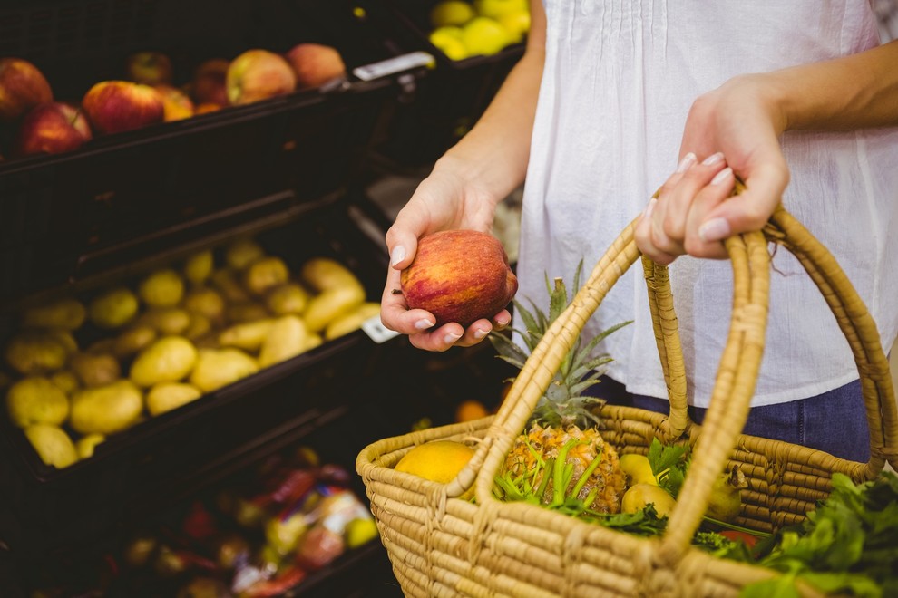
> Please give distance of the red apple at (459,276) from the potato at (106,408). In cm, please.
about 43.4 cm
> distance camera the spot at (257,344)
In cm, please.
about 108.4 cm
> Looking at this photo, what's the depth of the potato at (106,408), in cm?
about 94.7 cm
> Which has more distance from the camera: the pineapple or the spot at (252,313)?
the spot at (252,313)
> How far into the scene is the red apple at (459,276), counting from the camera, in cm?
about 71.1 cm
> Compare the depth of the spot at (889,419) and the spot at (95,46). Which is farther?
the spot at (95,46)
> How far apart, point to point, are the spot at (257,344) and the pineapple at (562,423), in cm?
about 43.5 cm
